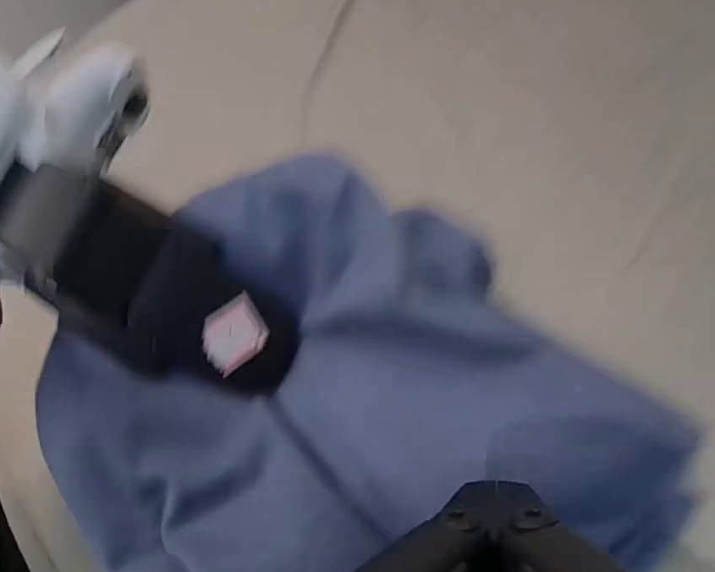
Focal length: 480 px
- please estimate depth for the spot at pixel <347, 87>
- That's 0.334m.
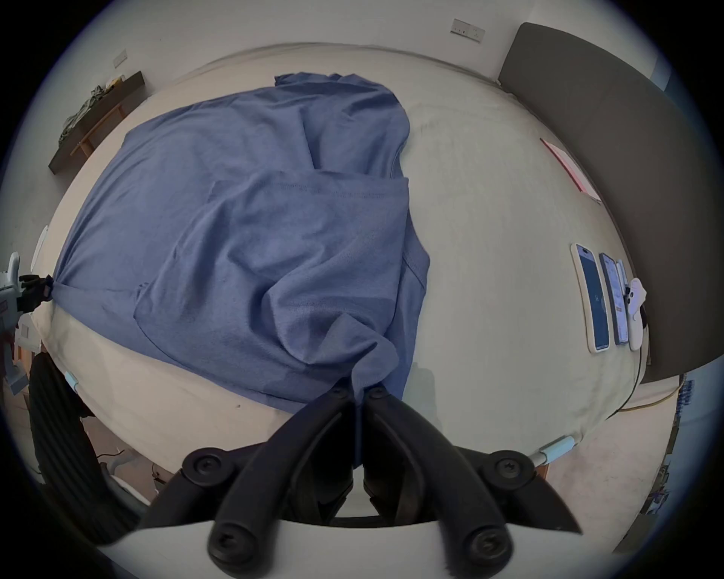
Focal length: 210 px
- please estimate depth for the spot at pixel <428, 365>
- That's 0.138m.
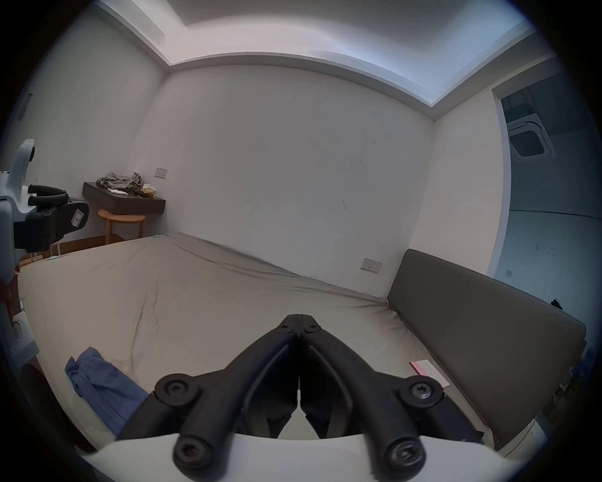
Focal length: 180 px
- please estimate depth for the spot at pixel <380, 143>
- That's 1.286m.
